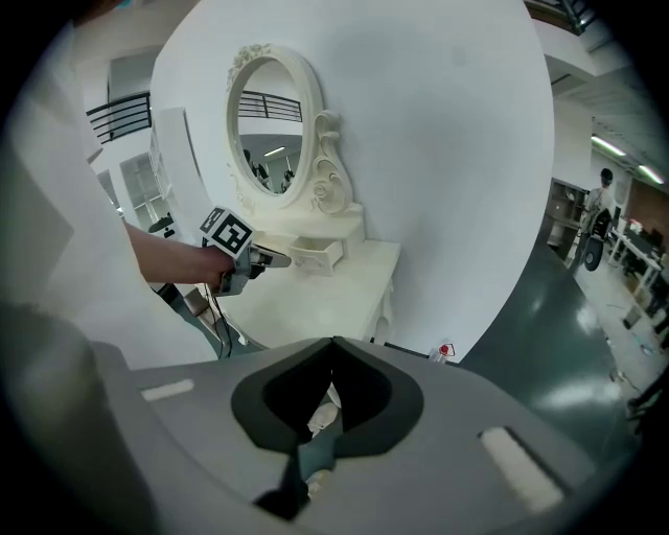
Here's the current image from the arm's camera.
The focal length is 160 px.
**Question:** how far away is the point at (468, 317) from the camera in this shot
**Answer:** The depth is 51.8 cm.

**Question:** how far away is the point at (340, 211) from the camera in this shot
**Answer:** The depth is 51.6 cm.

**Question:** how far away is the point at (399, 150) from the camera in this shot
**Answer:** The depth is 36.3 cm.

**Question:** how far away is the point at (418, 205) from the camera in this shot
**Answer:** The depth is 42.0 cm.

